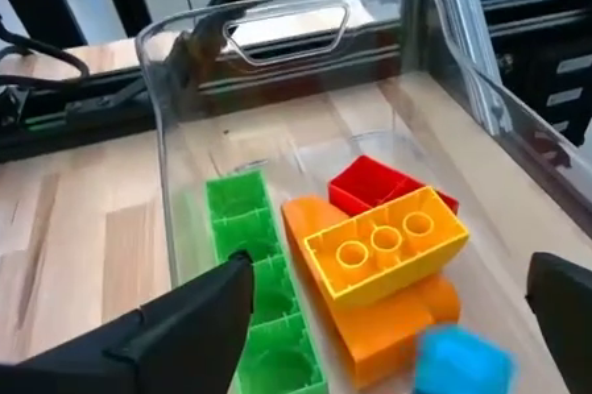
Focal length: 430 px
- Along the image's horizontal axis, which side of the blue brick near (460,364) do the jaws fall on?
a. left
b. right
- a
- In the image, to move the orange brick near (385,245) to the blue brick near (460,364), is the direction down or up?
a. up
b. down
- b
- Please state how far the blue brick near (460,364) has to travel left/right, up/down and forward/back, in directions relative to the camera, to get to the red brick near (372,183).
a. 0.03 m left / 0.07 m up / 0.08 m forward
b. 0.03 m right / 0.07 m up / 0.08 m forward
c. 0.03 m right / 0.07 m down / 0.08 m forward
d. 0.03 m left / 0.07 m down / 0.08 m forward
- a
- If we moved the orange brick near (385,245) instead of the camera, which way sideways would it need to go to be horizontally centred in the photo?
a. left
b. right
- a
